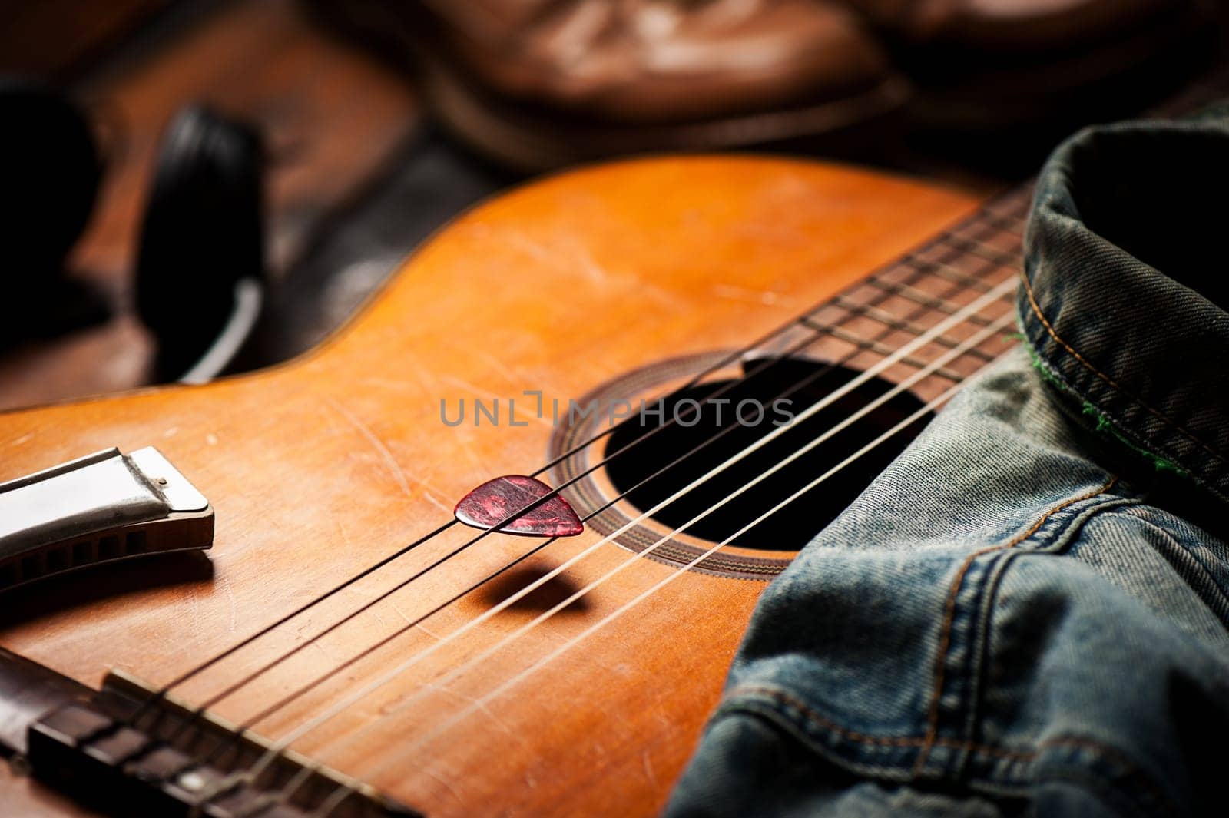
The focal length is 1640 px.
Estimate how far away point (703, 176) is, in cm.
53.1
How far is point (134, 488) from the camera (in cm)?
34.6
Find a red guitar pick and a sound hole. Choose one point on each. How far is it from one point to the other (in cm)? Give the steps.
Red guitar pick: pixel (511, 501), depth ~ 35.7 cm
Sound hole: pixel (765, 457), depth ~ 44.0 cm
Gap in the image plane ~ 6.3 cm
Depth gap = 44.0 - 35.7 = 8.3 cm
Total distance = sqrt(gap in the image plane**2 + depth gap**2) = sqrt(6.3**2 + 8.3**2) = 10.4 cm
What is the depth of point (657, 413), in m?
0.405
